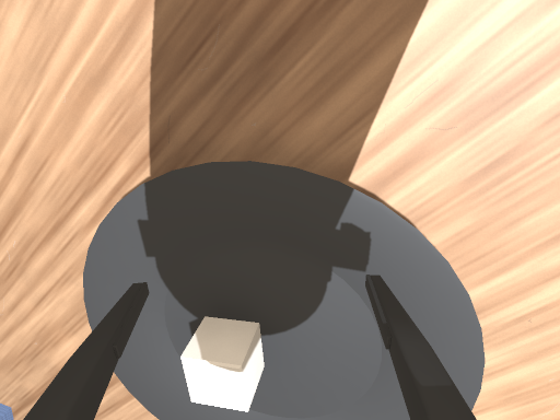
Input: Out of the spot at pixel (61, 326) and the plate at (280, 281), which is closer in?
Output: plate at (280, 281)
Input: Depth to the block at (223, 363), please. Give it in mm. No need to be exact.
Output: 213
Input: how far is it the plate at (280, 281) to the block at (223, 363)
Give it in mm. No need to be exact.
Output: 54
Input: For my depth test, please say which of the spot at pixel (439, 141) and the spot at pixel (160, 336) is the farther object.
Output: spot at pixel (160, 336)
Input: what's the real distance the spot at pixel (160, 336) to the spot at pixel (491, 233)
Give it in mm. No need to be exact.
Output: 213
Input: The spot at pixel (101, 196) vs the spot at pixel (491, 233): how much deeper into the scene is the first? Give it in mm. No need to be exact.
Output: 47
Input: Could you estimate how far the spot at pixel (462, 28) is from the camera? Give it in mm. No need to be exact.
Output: 153
